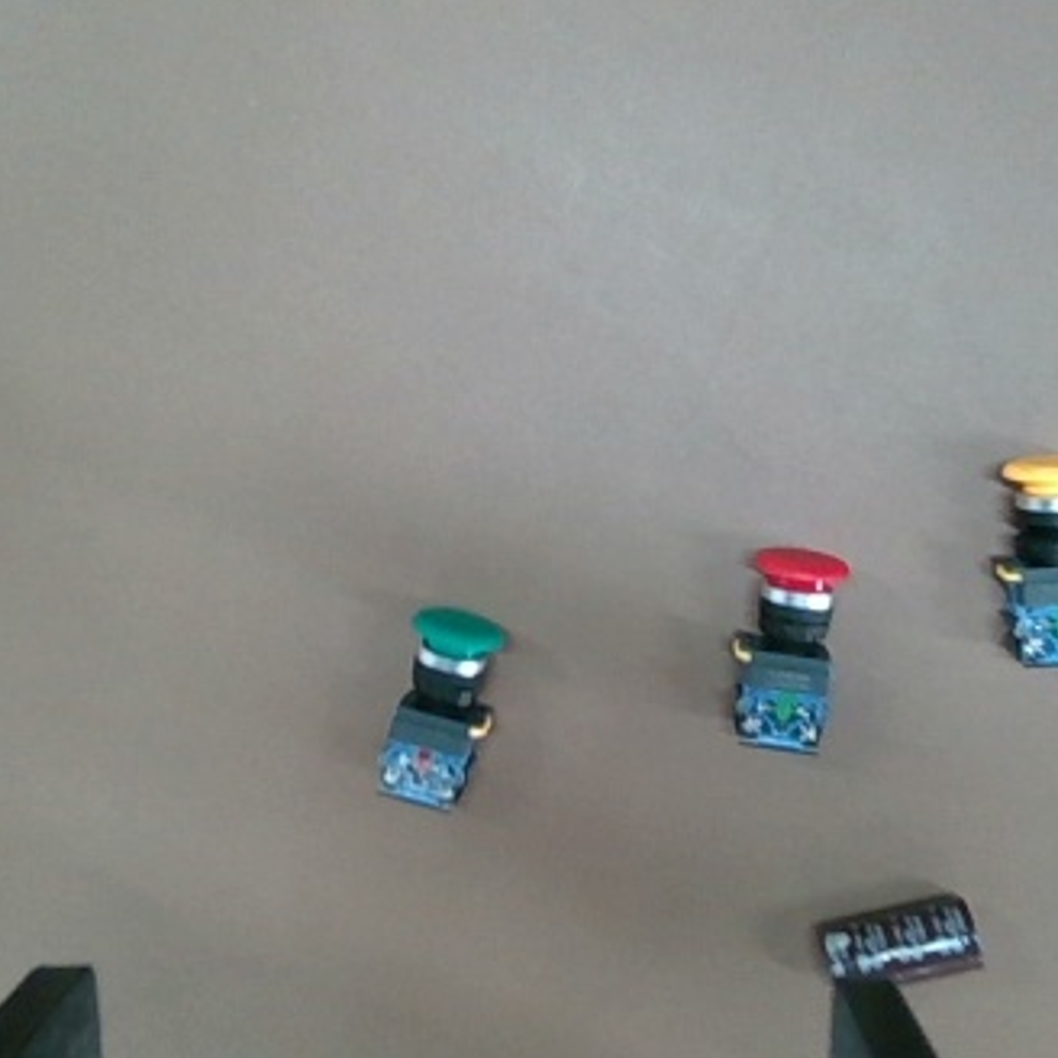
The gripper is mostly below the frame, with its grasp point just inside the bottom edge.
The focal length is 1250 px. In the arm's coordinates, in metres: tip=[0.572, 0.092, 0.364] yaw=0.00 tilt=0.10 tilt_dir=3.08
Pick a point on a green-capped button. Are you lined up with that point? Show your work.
Green-capped button: pixel (462, 637)
Going straight down, the gripper lands at: (611, 599)
Gap right in the picture ≈ -0.059 m
Gap up in the picture ≈ -0.011 m
Picture right, in the arm's axes = (cos(yaw), sin(yaw)) = (cos(0.00), sin(0.00)) = (1.000, 0.000)
Picture up, in the arm's axes = (-sin(yaw), cos(yaw)) = (0.000, 1.000)
Move = gap right × picture right + gap up × picture up = -0.059 × (1.000, 0.000) + (-0.011) × (0.000, 1.000) = (-0.059, -0.011) m
New position = tip + move = (0.572, 0.092) + (-0.059, -0.011) = (0.513, 0.081) m
Length of the move = √((-0.059)² + (-0.011)²) = 0.060 m
Lined up (within 0.02 m)? 0.060 ≥ 0.02, so no
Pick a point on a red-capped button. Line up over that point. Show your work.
Red-capped button: pixel (791, 566)
Going straight down, the gripper lands at: (611, 599)
Gap right in the picture ≈ 0.073 m
Gap up in the picture ≈ 0.017 m
Picture right, in the arm's axes = (cos(yaw), sin(yaw)) = (cos(0.00), sin(0.00)) = (1.000, 0.000)
Picture up, in the arm's axes = (-sin(yaw), cos(yaw)) = (0.000, 1.000)
Move = gap right × picture right + gap up × picture up = 0.073 × (1.000, 0.000) + 0.017 × (0.000, 1.000) = (0.073, 0.017) m
New position = tip + move = (0.572, 0.092) + (0.073, 0.017) = (0.645, 0.109) m
Length of the move = √(0.073² + 0.017²) = 0.075 m
Already lined up (within 0.02 m)? 0.075 ≥ 0.02, so no
